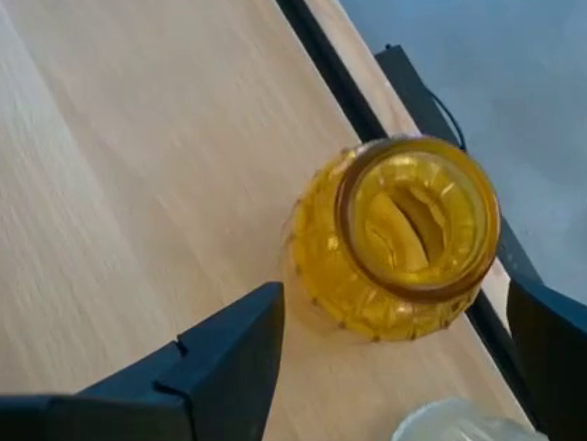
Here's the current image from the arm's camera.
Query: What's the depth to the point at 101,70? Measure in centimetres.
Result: Close to 21.6 centimetres.
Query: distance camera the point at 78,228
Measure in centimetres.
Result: 20.3 centimetres, roughly.
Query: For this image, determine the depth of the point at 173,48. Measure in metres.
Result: Its depth is about 0.218 metres.
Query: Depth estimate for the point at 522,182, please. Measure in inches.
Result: 43.7 inches.
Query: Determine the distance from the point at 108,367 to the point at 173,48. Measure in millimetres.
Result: Estimated: 142 millimetres.
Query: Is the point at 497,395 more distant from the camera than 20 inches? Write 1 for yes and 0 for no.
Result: 0
